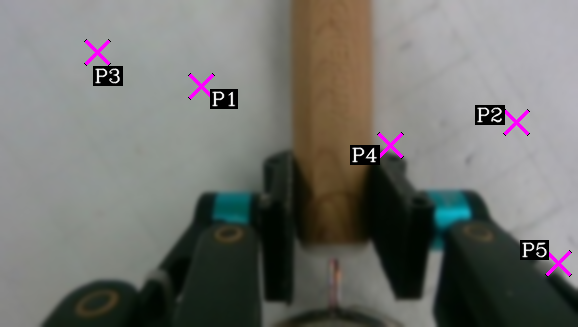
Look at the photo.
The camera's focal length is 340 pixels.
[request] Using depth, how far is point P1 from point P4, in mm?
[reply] They're about 64 mm apart.
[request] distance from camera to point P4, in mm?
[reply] 111 mm, roughly.
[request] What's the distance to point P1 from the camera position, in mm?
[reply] The camera is 111 mm from point P1.
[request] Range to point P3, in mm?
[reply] 111 mm, roughly.
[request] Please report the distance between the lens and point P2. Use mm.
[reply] It's about 110 mm away.
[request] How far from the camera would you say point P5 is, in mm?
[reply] Roughly 111 mm.
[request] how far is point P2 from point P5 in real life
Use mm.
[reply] Straight line: 50 mm.
